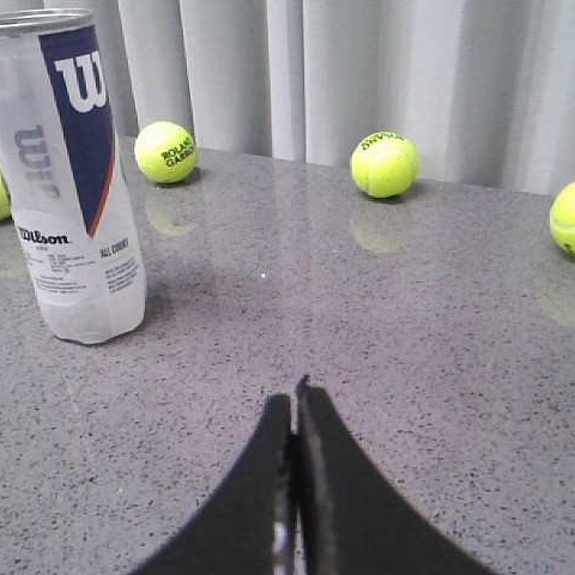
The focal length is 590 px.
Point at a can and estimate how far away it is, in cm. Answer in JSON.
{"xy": [34, 62], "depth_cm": 30.1}
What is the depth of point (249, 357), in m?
0.396
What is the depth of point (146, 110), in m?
0.805
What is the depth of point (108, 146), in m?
0.351
